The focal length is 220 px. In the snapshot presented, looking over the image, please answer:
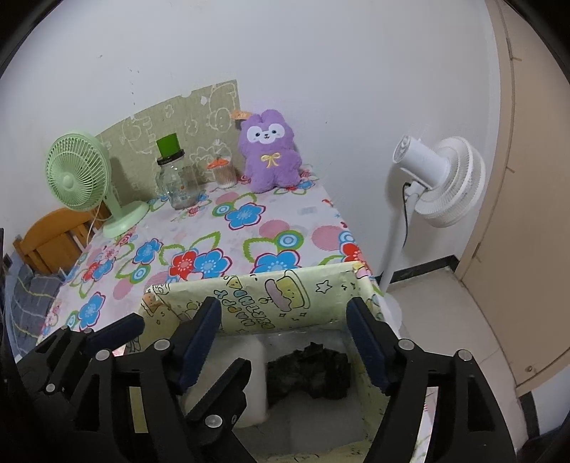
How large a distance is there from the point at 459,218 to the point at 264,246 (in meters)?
0.501

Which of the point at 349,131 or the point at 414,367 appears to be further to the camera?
the point at 349,131

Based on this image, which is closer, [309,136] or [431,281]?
[309,136]

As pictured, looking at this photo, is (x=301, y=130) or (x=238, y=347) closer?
(x=238, y=347)

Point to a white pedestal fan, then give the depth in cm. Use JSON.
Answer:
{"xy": [438, 177], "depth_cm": 46.6}

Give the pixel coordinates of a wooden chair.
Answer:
(49, 238)

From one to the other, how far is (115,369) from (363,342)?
10.4 cm

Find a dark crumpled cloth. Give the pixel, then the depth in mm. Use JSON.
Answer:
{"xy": [314, 370], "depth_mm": 158}

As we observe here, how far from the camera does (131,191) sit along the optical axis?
0.587m

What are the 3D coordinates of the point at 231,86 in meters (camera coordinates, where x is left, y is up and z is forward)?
(0.137, 0.412, 0.453)

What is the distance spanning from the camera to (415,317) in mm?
923

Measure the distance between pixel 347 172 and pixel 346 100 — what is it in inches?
9.11

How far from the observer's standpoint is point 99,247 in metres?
0.448

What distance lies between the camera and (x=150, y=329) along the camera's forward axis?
0.519 feet

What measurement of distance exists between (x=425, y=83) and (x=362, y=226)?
588mm

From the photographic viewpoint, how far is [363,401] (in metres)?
0.140

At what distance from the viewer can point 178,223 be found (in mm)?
458

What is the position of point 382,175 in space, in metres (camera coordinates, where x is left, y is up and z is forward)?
(-0.337, 0.233, 0.665)

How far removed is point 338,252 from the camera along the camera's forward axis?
0.317 meters

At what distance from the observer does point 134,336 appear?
12.7 centimetres
